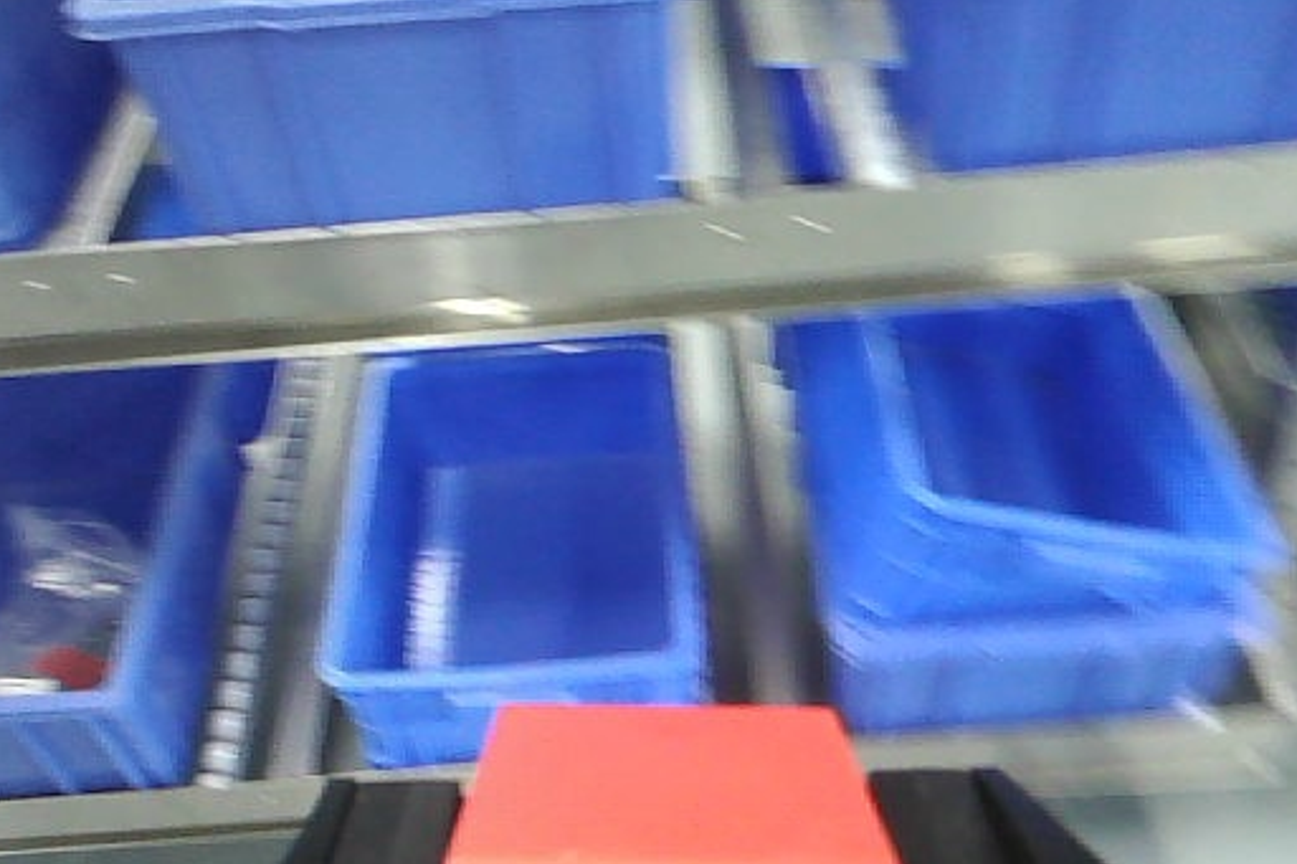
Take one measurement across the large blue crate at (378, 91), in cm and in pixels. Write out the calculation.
Real span ≈ 31.6 cm
Opposite edges: (140, 91), (670, 91)
Apparent span = 670 - 140 = 530 px
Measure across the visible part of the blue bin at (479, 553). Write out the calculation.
Real span ≈ 32.5 cm
Opposite edges: (336, 570), (691, 529)
Apparent span = sqrt((691 - 336)^2 + (570 - 529)^2) = 357 px
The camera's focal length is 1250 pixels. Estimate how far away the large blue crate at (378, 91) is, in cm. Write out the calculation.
Distance = focal length * real span / apparent span = 1250 * 31.6 / 530 = 74.5 cm
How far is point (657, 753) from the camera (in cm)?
10.8
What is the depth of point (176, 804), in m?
1.200
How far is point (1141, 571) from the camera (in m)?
1.027
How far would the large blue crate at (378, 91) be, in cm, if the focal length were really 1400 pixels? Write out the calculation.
Distance = focal length * real span / apparent span = 1400 * 31.6 / 530 = 83.5 cm
